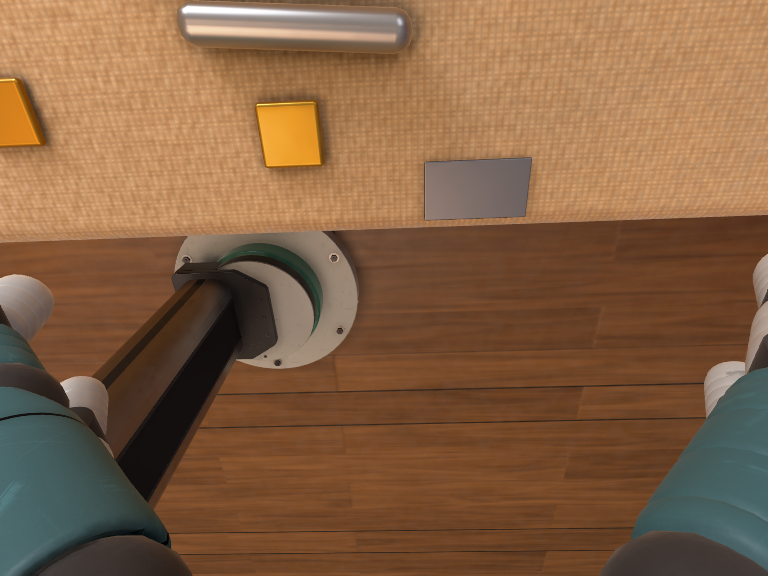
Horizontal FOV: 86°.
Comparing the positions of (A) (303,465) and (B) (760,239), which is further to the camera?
(A) (303,465)

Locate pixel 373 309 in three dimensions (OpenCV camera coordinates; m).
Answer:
(-0.029, 0.060, 1.156)

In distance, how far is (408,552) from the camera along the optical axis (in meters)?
1.669

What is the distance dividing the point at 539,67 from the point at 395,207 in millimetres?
120

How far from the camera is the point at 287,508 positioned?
1.555 m

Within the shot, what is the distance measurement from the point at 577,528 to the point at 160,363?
64.34 inches

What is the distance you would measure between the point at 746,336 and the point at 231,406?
5.078 ft

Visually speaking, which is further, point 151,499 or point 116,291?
point 116,291

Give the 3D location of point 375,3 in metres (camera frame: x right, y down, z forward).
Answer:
(-0.005, -0.161, 0.233)

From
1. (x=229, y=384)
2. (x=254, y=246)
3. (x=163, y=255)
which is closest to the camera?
(x=254, y=246)

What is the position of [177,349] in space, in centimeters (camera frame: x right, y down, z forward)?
(-36.5, 10.9, 73.1)

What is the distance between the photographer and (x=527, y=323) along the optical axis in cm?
116.9

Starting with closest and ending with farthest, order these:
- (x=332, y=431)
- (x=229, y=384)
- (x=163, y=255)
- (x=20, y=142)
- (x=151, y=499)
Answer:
(x=20, y=142) < (x=151, y=499) < (x=163, y=255) < (x=229, y=384) < (x=332, y=431)

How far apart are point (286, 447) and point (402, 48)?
1401 millimetres

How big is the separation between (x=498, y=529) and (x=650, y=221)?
125.2 cm

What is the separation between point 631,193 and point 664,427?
4.570ft

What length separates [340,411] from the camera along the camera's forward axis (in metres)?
1.330

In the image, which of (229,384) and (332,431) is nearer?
(229,384)

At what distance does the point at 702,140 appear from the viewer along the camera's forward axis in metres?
0.264

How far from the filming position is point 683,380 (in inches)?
49.30

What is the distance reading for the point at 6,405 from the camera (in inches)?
2.39

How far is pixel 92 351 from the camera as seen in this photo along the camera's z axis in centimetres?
123.7

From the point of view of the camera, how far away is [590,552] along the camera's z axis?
5.415 ft
